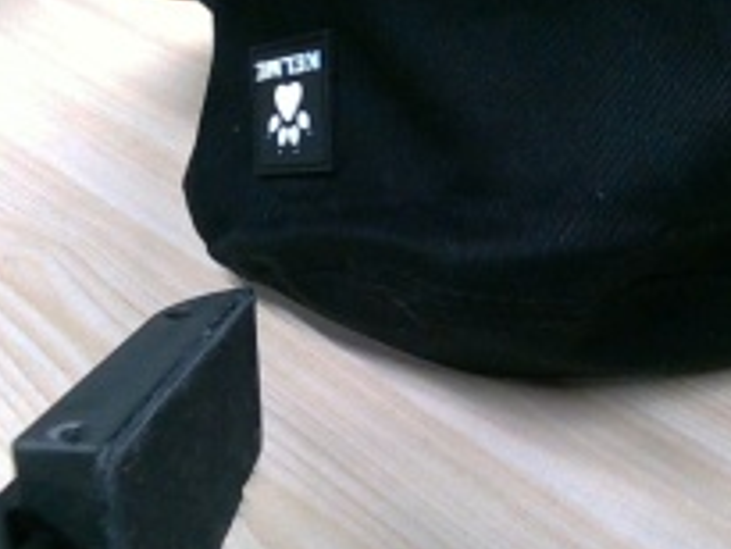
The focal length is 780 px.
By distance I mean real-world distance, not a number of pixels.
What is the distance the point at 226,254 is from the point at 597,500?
10.9 centimetres

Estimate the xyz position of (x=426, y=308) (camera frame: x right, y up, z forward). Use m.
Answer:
(0.013, -0.007, 0.167)

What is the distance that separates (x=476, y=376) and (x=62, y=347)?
10.4cm

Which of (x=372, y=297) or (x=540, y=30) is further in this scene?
(x=372, y=297)

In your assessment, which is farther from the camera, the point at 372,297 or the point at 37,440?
the point at 372,297

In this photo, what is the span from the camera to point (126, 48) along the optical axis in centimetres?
34.8

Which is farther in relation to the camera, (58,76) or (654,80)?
(58,76)

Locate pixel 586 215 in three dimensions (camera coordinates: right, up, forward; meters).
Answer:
(0.042, 0.011, 0.142)

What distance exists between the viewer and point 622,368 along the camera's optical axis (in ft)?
0.548

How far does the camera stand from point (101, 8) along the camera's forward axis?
38.9 centimetres

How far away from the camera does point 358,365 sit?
0.620ft

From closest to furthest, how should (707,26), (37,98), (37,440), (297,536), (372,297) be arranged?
(37,440), (707,26), (297,536), (372,297), (37,98)

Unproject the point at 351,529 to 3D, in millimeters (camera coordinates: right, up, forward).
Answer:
(-2, -51, 155)

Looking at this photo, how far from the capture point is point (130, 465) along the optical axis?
0.226 feet

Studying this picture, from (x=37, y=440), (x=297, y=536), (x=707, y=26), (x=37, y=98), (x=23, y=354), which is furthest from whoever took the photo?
(x=37, y=98)

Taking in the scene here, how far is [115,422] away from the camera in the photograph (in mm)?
71

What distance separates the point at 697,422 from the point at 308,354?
0.305 feet

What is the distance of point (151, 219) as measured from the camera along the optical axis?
0.245 m

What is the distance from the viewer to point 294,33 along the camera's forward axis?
0.578 ft

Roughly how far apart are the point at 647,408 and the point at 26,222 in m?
0.191

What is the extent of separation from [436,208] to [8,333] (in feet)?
0.400

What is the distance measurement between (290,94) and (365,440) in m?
0.079

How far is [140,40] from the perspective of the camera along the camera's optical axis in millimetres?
354
